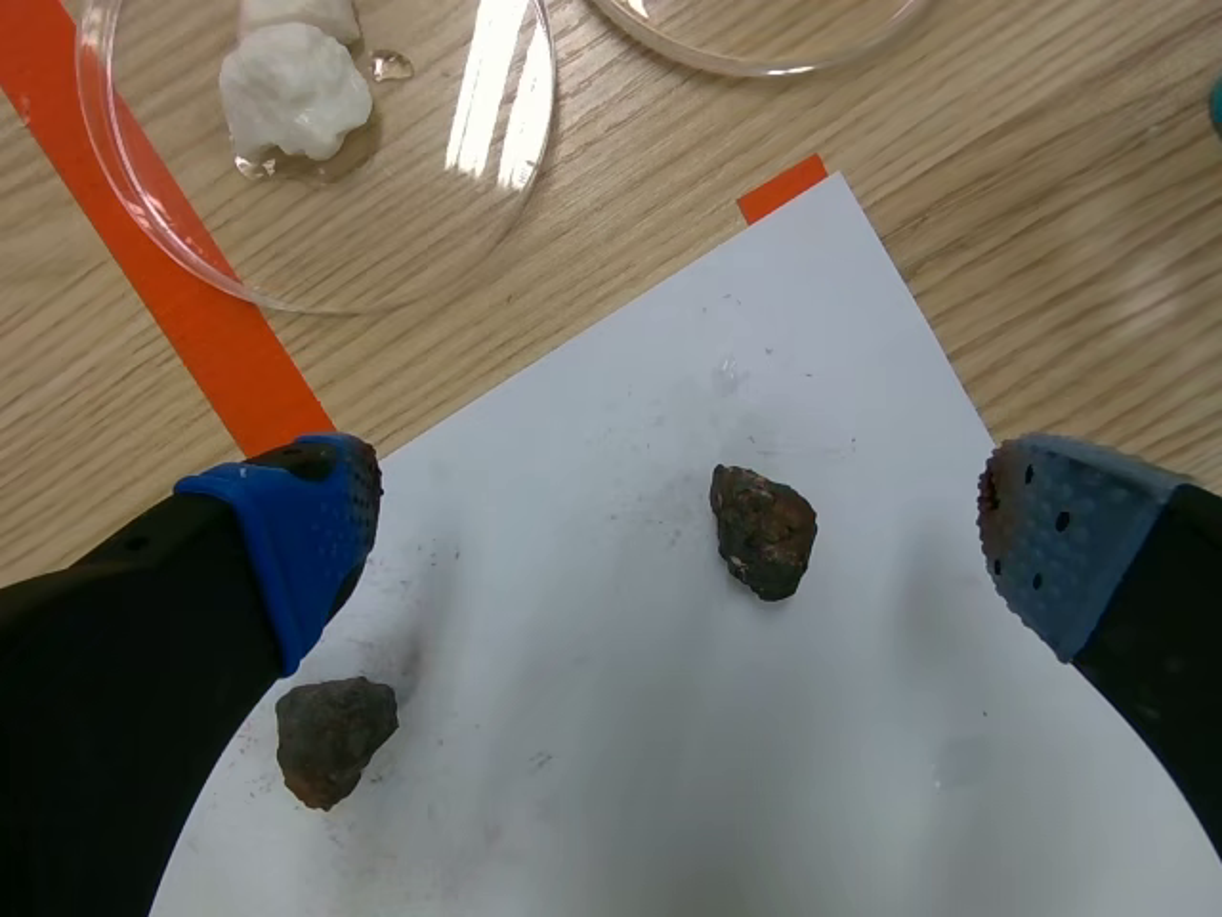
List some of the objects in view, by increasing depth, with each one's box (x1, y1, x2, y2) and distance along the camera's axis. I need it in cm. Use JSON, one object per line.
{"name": "white chunk", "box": [220, 23, 372, 160], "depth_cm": 13.9}
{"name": "dark brown rock", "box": [710, 466, 817, 602], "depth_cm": 14.1}
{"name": "dark brown rock", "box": [275, 676, 399, 810], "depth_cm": 15.1}
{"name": "clear petri dish", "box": [76, 0, 556, 313], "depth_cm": 15.4}
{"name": "orange tape strip", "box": [739, 155, 827, 224], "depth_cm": 15.5}
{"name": "orange tape strip", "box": [0, 0, 334, 455], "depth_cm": 15.9}
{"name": "white paper sheet", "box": [157, 178, 1222, 917], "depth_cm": 16.6}

